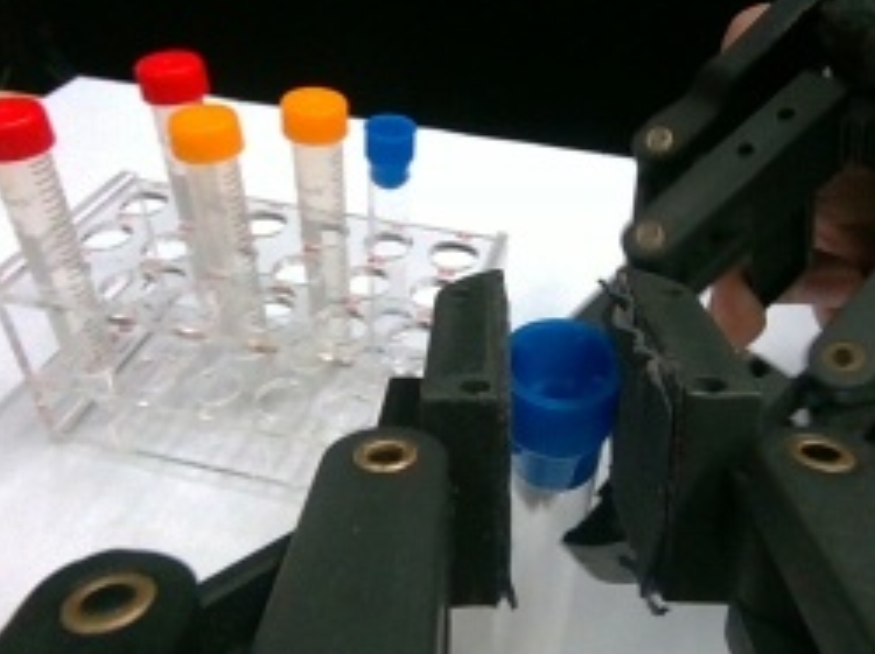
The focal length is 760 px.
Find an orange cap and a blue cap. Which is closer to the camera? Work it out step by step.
Orange cap: pixel (204, 131), depth ≈ 22.4 cm
Blue cap: pixel (565, 372), depth ≈ 9.2 cm
Compare the depths: 9.2 < 22.4
Closer to the camera: blue cap
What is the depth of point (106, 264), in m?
0.25
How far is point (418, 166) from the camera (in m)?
0.46
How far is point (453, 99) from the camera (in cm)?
102.5
